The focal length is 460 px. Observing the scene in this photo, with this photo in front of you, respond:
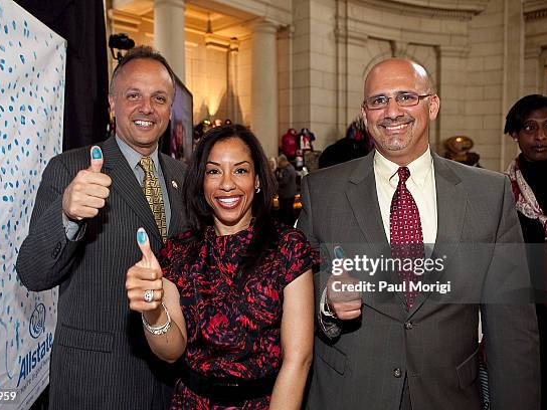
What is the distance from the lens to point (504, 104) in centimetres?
1286

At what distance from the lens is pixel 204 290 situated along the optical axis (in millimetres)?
1568

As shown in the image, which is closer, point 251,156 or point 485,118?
point 251,156

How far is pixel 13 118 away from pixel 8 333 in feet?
2.69

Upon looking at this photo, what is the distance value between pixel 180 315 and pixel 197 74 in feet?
37.7

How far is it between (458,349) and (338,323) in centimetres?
43

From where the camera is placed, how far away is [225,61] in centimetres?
1267

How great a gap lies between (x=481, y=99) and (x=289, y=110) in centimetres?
584

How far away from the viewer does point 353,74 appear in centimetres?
1173

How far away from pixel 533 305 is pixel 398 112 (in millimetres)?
871

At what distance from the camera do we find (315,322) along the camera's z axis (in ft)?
5.63

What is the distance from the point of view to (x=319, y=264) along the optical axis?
1.68 m

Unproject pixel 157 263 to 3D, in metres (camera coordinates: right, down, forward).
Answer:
(-0.32, 0.16, 1.26)

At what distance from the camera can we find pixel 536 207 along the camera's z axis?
8.41 ft

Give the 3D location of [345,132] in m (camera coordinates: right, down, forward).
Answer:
(1.82, -1.85, 11.61)

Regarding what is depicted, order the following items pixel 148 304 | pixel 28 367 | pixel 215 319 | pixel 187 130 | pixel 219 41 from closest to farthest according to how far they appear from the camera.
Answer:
pixel 148 304 → pixel 215 319 → pixel 28 367 → pixel 187 130 → pixel 219 41

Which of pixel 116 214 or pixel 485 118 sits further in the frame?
pixel 485 118

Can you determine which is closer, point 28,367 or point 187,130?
point 28,367

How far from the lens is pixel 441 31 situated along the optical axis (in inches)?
508

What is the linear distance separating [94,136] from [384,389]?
6.84ft

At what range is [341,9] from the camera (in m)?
11.4

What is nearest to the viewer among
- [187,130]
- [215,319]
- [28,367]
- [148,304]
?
[148,304]

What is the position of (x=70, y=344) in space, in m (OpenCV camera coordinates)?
(-0.77, 0.53, 1.71)
